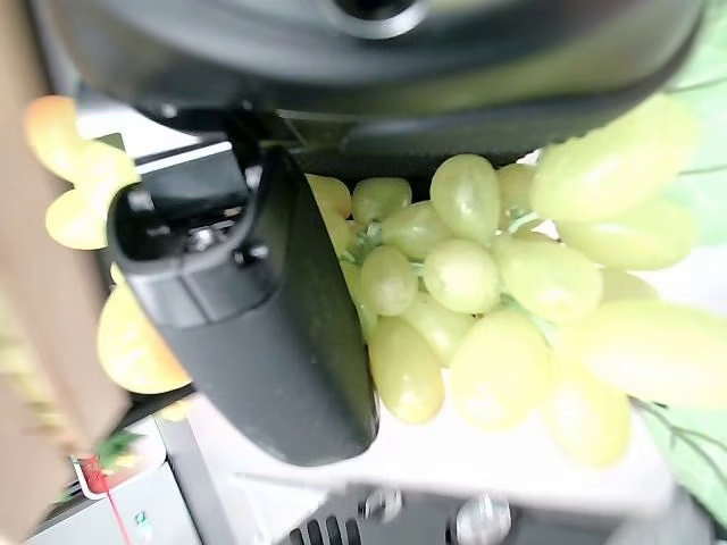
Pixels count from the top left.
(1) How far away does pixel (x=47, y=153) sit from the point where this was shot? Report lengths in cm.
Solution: 11.3cm.
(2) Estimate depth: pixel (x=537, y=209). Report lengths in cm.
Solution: 9.3cm.
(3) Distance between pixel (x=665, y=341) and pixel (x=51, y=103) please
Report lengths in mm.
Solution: 202mm.
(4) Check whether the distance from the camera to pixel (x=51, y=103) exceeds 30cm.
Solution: Nope.
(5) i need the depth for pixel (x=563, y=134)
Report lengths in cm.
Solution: 6.3cm.
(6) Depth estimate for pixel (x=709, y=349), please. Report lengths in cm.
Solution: 7.7cm.
